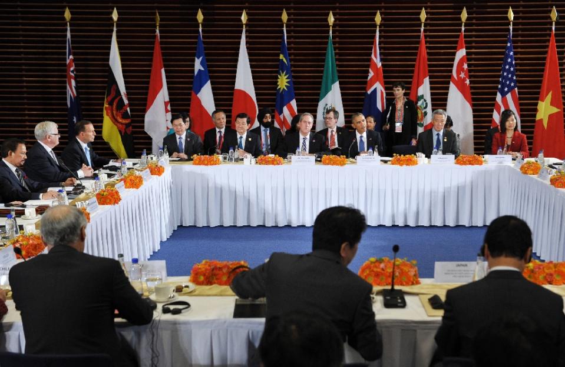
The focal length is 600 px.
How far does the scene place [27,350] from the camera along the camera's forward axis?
2244mm

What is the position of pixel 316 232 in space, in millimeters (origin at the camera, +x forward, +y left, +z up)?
(2240, -125, -183)

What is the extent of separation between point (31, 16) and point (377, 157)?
223 inches

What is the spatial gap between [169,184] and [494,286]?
491cm

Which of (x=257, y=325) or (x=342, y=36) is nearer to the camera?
(x=257, y=325)

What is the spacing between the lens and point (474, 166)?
651 cm

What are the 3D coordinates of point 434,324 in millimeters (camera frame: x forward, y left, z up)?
(2588, -654, -607)

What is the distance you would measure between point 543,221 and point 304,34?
4731mm

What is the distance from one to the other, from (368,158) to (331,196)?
0.58 metres

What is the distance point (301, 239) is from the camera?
627 centimetres

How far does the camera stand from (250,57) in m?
9.04

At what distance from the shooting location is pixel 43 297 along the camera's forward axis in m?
2.19

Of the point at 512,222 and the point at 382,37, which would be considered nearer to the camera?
the point at 512,222

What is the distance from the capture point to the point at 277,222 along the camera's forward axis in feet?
21.9

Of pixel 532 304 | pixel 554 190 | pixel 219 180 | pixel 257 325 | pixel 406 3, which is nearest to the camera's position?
pixel 532 304

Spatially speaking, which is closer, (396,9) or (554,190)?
(554,190)

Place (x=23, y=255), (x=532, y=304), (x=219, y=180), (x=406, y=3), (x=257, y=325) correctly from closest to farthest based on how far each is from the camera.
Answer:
(x=532, y=304) < (x=257, y=325) < (x=23, y=255) < (x=219, y=180) < (x=406, y=3)

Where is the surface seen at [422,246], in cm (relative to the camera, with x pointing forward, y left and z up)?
(597, -139, -63)

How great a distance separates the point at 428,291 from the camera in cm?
290

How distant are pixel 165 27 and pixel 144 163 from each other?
315 centimetres

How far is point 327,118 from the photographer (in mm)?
7410

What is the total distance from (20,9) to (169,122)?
2747 mm

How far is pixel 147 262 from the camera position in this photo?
302cm
